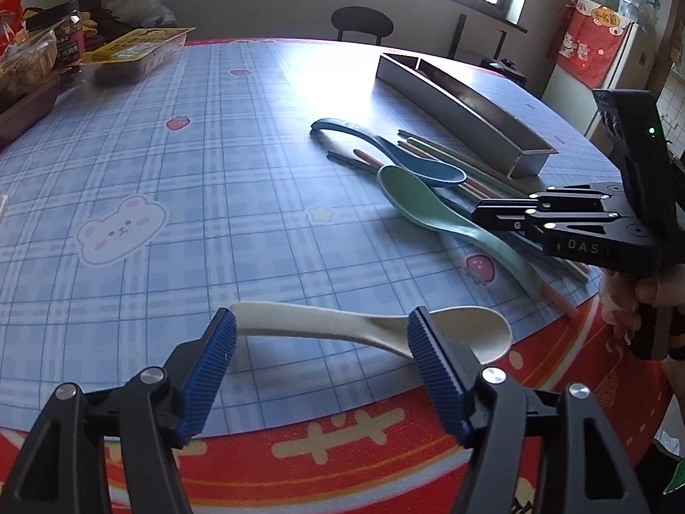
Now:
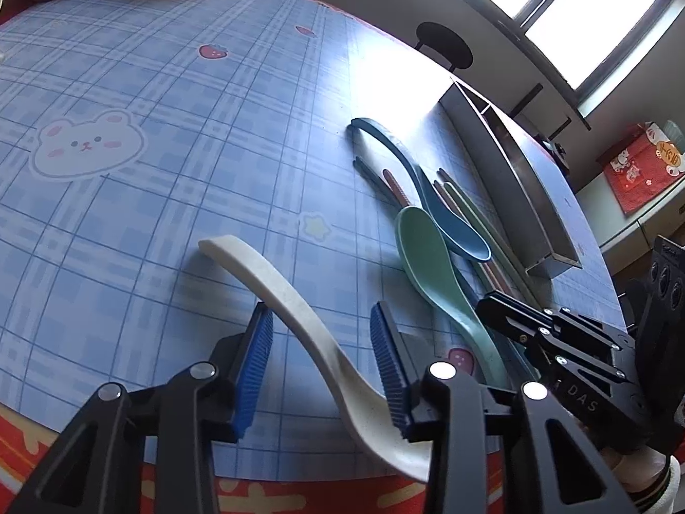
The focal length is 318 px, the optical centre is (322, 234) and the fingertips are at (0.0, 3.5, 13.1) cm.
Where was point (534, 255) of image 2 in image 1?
[510, 162]
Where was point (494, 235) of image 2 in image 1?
[467, 161]
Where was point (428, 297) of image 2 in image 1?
[429, 226]
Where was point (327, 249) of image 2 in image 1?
[336, 224]
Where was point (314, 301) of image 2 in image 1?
[344, 263]
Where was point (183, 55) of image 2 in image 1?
[157, 135]
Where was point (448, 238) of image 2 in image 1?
[425, 178]
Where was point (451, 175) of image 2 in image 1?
[411, 131]
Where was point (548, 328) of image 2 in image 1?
[534, 208]
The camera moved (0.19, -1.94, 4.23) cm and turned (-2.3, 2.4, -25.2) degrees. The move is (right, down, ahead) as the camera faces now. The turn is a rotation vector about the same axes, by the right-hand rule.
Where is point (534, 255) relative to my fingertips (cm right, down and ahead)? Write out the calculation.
In image 1: (510, 162)
Lens distortion: too large to triangulate
Estimated depth ≈ 24.5 cm
Right of the camera ≈ 19.6 cm
Down from the camera ≈ 1.9 cm
From the fingertips = (right, down, depth) − fingertips = (19.6, 1.9, 24.5) − (0.0, 3.5, 13.1) = (19.6, -1.6, 11.4) cm
Between the fingers? no
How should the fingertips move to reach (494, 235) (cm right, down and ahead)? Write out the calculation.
In image 1: (467, 161)
Lens distortion: large, but it mostly cancels out here
With the camera's turn undone = (467, 161) rotated by (2.3, -2.4, 25.2) degrees = (472, 215)
Disparity in x = 472 − 494 = -22 px
Pixels from centre = 472 − 322 = 150 px
Depth = (focal length × move right − pixels from centre × move ahead) ÷ disparity = (318 × 0.19 − 150 × 4.23) ÷ (-22) = (60.42 − 634.5) ÷ (-22) = -574.08 ÷ (-22) = 26.1 cm
Right of the camera ≈ 15.8 cm
Down from the camera ≈ 0.1 cm
From the fingertips = (right, down, depth) − fingertips = (15.8, 0.1, 26.1) − (0.0, 3.5, 13.1) = (15.8, -3.4, 13.0) cm
Between the fingers? no
